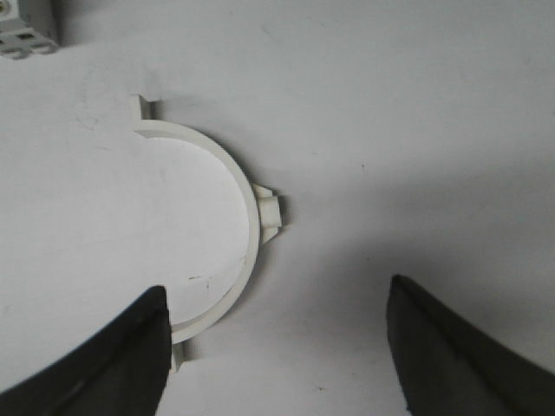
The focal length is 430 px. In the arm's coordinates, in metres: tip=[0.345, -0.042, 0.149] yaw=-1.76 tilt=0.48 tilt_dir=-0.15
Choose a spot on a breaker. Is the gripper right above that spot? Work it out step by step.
Breaker: at (28, 25)
Going straight down, the gripper lands at: (289, 280)
Error right in the picture ≈ -0.134 m
Error up in the picture ≈ 0.138 m
Picture right, in the arm's axes = (cos(yaw), sin(yaw)) = (cos(-1.76), sin(-1.76)) = (-0.188, -0.982)
Picture up, in the arm's axes = (-sin(yaw), cos(yaw)) = (0.982, -0.188)
Move = error right * picture right + error up * picture up = -0.134 * (-0.188, -0.982) + 0.138 * (0.982, -0.188) = (0.161, 0.106) m
Goal = tip + move = (0.345, -0.042) + (0.161, 0.106) = (0.506, 0.064) m
Length of the move = sqrt(0.161^2 + 0.106^2) = 0.193 m
Lined up (within 0.02 m)? 0.193 >= 0.02, so no
